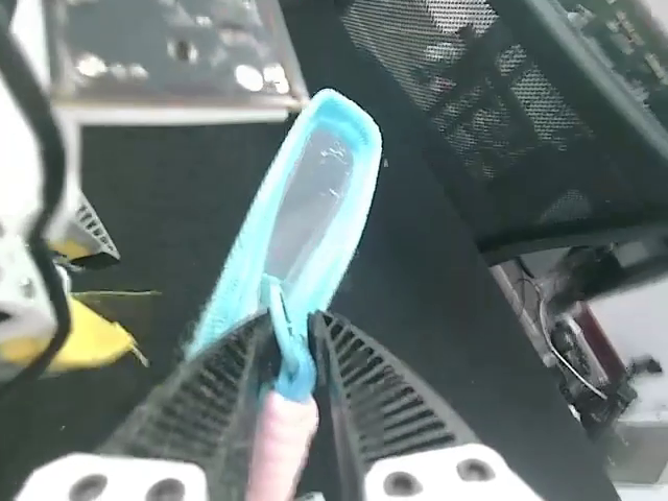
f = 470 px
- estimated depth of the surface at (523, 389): 17.3 inches
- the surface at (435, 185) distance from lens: 19.6 inches
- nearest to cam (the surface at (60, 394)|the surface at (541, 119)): the surface at (60, 394)
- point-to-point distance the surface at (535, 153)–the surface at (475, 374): 8.9 inches
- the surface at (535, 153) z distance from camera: 18.7 inches
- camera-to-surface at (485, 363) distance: 17.0 inches
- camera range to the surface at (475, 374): 16.6 inches
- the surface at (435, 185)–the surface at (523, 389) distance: 8.5 inches
